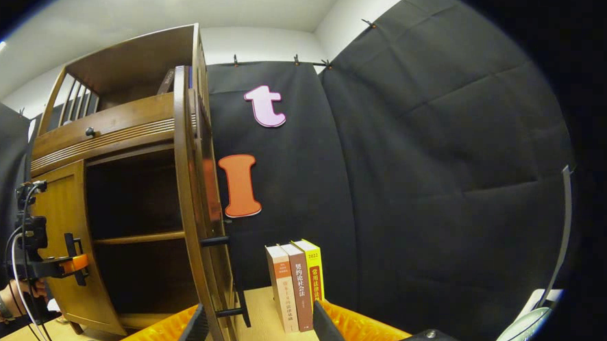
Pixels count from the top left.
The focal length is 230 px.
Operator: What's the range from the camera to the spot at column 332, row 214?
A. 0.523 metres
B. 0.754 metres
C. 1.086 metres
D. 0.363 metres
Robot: C
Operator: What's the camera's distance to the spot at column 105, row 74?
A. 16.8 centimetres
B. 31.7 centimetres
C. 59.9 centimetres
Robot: C
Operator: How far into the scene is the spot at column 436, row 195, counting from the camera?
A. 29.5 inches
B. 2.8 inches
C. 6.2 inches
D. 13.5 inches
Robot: A
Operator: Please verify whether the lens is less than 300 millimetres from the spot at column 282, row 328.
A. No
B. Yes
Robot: A
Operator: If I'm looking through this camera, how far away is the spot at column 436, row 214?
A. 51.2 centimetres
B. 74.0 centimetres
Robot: B
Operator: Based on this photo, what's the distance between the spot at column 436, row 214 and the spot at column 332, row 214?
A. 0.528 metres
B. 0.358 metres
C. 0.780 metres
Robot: A
